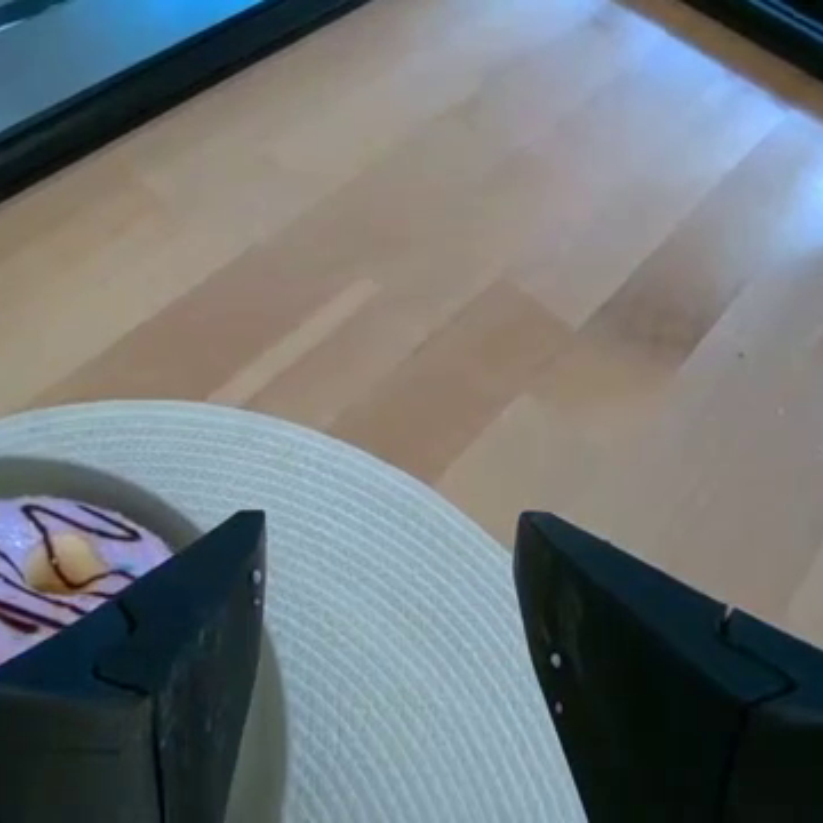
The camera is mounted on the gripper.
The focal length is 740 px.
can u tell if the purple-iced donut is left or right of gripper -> Hmm, left.
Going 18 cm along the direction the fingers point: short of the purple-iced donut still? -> No
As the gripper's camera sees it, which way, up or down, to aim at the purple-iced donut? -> Down, in its own frame.
